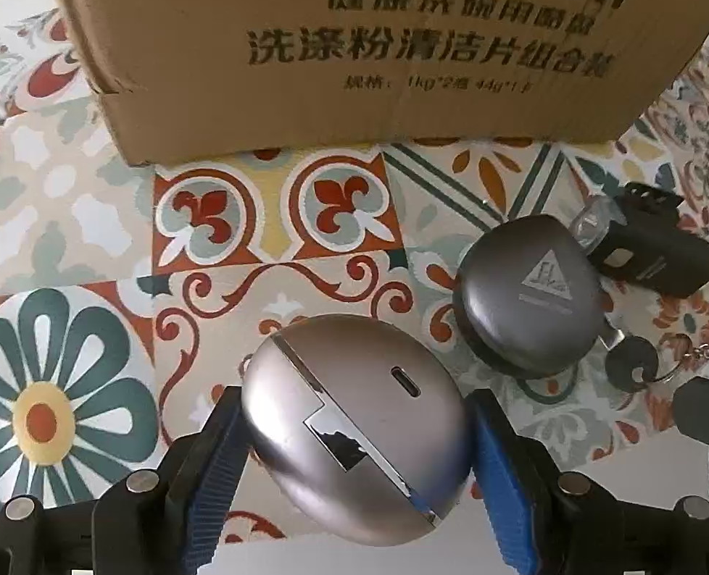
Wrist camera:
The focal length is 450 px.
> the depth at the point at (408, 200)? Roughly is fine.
0.17 meters.
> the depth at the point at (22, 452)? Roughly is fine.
0.12 meters.
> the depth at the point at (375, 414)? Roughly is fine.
0.10 meters.
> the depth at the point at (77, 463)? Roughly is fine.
0.12 meters.
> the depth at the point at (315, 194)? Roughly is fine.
0.17 meters.
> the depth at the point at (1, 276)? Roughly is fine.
0.14 meters.
